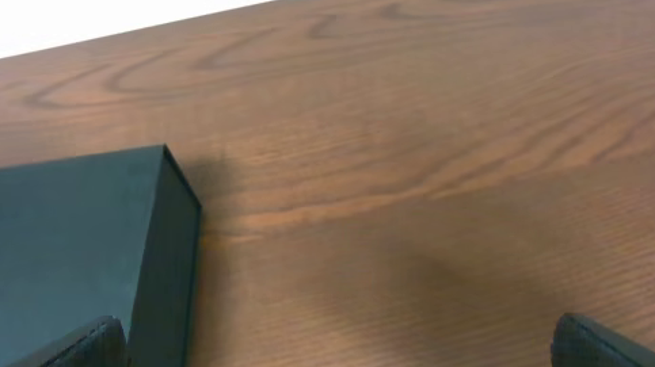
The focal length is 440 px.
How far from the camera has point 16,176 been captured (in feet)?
1.012

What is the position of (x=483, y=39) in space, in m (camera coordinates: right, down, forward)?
(0.168, -0.155, 0.472)

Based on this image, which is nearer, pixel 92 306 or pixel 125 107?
pixel 92 306

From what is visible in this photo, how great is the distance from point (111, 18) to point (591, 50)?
1.831ft

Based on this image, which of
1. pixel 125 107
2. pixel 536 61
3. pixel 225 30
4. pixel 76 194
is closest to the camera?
pixel 76 194

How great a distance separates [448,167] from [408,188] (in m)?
0.041

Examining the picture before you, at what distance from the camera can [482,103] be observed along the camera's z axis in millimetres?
416

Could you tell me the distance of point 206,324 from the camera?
1.036 feet

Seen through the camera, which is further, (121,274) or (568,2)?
(568,2)

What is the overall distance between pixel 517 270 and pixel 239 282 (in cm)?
20.4

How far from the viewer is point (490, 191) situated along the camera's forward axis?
0.356 metres

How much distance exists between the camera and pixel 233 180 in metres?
0.393

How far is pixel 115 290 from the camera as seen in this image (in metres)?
0.244

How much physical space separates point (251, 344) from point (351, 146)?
191 mm

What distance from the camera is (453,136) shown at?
39.6 cm

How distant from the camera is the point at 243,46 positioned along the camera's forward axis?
1.691 ft

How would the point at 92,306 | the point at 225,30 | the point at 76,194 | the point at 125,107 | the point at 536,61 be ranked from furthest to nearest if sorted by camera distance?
the point at 225,30 → the point at 125,107 → the point at 536,61 → the point at 76,194 → the point at 92,306

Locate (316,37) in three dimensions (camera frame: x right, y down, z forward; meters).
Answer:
(-0.012, -0.169, 0.510)

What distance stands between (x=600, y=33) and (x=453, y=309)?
35.3 cm

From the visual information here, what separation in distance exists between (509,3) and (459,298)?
0.372m

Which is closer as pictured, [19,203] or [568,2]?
[19,203]

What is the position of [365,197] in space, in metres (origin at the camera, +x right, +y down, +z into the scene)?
(0.032, 0.011, 0.366)

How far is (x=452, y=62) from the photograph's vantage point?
456mm
